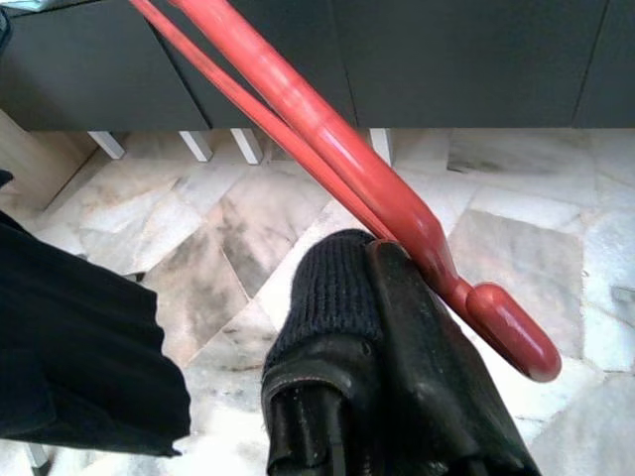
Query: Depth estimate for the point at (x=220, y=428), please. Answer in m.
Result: 0.757 m
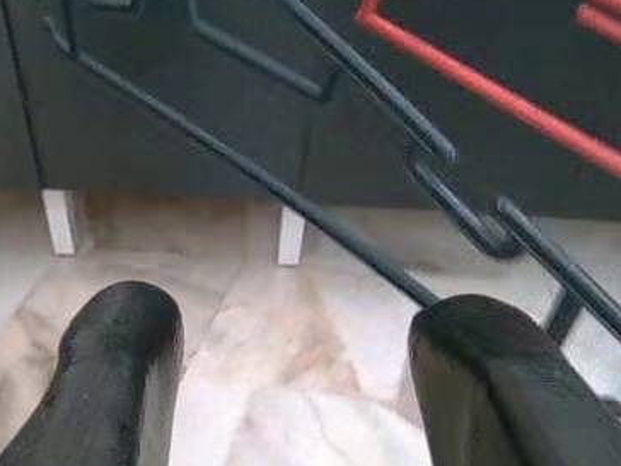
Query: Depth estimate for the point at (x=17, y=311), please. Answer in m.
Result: 1.057 m
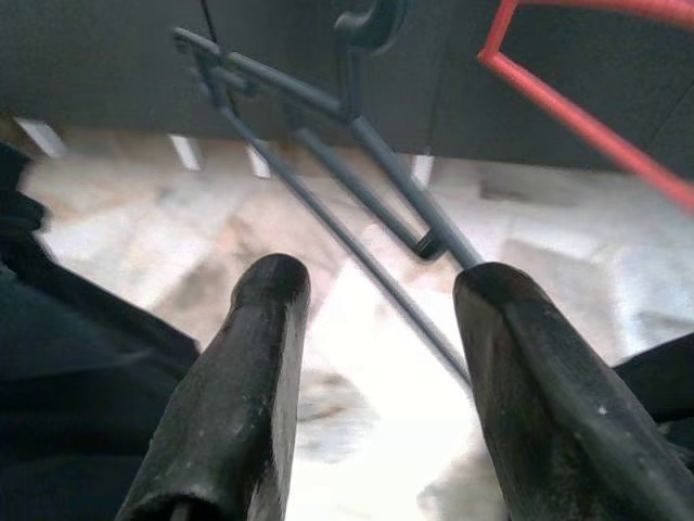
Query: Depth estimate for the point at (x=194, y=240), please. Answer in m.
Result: 1.010 m
